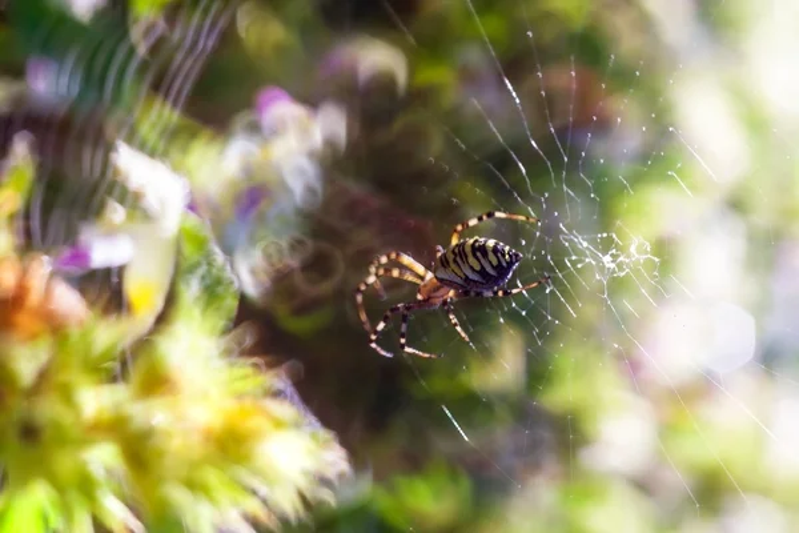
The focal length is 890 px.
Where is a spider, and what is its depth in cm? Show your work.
Location: (446, 279)
Endpoints: (361, 319), (537, 223)
Span in the image = sqrt((537 - 361)^2 + (319 - 223)^2) = 200 px
True span: about 2.8 cm
Distance = focal length * true span / span in the image = 890 * 2.8 / 200 = 12.5 cm
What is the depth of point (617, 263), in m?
0.124
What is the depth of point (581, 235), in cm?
12.6
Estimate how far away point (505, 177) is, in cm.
13.2
